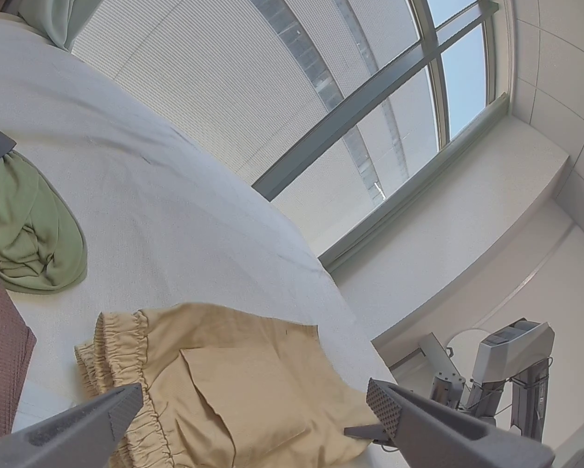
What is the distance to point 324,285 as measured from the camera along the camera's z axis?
1.073 meters

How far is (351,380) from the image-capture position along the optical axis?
0.525 meters

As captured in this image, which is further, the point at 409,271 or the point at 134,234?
the point at 409,271

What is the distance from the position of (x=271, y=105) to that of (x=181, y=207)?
3.410 ft

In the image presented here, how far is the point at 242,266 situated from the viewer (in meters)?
0.485

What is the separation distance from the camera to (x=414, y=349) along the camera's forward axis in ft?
7.307

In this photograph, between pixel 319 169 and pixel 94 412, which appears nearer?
pixel 94 412

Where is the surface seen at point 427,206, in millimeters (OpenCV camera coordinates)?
(1195, -262, 2029)

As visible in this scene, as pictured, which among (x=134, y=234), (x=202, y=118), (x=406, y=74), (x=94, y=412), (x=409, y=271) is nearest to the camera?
(x=94, y=412)

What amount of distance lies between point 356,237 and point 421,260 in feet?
1.942

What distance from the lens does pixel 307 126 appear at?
4.787ft

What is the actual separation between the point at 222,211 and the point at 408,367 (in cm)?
246.7

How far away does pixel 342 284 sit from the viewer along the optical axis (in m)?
2.127

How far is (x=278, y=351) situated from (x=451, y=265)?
6.594 ft

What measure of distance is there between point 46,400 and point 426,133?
8.265ft

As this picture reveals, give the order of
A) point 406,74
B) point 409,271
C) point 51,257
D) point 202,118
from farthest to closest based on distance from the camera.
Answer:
point 409,271 > point 406,74 > point 202,118 > point 51,257

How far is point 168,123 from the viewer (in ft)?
3.016

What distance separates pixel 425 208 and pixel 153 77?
2.154 m

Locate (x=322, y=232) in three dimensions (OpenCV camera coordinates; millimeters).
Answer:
(269, -12, 2161)

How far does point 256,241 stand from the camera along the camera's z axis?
0.687m

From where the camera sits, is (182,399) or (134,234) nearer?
(182,399)

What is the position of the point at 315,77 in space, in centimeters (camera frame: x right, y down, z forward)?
(15.3, -87.2, 124.9)

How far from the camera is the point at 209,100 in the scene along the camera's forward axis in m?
1.061
